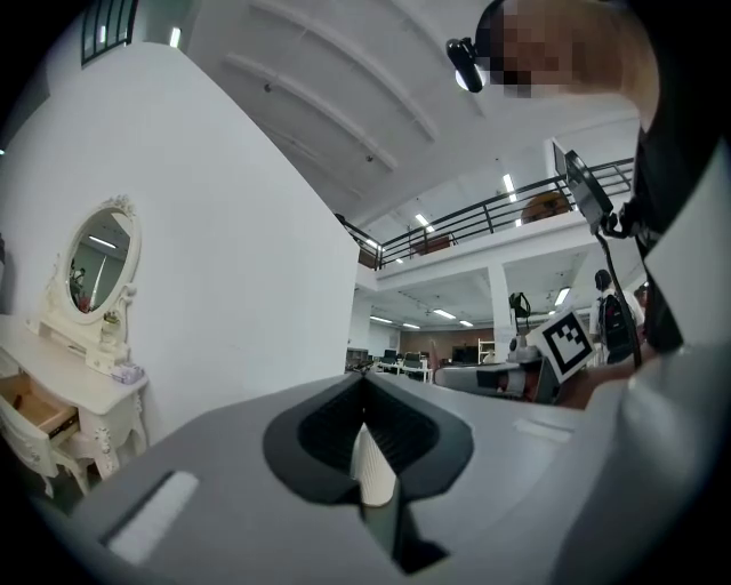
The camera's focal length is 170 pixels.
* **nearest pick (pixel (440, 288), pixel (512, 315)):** pixel (512, 315)
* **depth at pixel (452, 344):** 6.5 meters
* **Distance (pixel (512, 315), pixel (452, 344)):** 5.3 meters
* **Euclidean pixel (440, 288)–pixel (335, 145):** 4.8 meters
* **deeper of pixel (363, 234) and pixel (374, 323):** pixel (374, 323)
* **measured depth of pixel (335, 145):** 3.9 meters
